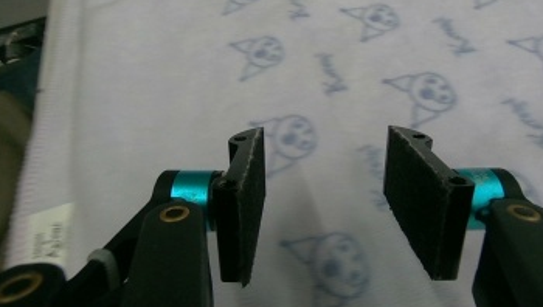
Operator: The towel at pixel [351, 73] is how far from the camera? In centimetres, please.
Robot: It's about 15 cm away.
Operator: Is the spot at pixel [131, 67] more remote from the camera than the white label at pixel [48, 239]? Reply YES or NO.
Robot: YES
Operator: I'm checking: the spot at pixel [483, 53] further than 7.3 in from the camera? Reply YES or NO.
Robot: NO
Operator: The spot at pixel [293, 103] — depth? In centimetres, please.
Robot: The spot at pixel [293, 103] sits about 15 cm away.
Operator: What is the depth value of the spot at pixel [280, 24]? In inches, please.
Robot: 7 in from the camera.
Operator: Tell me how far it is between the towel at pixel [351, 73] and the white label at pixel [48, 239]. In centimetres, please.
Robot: About 14 cm, straight-line.
